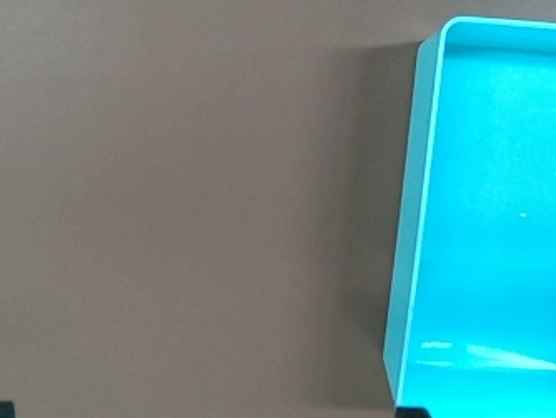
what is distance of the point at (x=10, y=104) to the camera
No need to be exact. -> 55cm.
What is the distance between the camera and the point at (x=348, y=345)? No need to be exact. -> 61cm.
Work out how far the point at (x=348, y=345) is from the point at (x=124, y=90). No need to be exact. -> 31cm.
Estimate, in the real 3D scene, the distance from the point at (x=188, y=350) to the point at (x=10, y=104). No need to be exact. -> 27cm.
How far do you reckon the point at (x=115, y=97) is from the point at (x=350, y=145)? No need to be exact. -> 21cm.
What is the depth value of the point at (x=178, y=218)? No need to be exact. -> 57cm.
